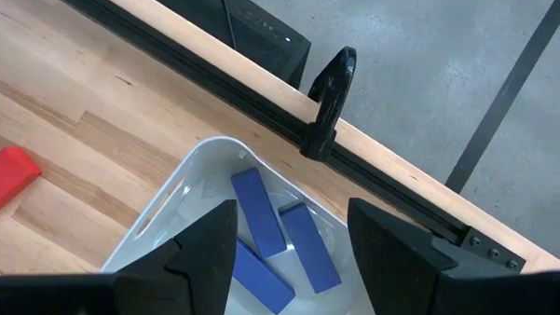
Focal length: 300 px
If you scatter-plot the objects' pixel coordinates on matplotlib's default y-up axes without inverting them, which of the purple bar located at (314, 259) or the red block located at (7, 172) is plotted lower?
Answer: the red block
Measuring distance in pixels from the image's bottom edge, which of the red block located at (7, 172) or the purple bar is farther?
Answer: the red block
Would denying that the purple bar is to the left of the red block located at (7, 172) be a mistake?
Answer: no
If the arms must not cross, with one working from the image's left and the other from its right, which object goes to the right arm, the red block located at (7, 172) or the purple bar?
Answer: the purple bar
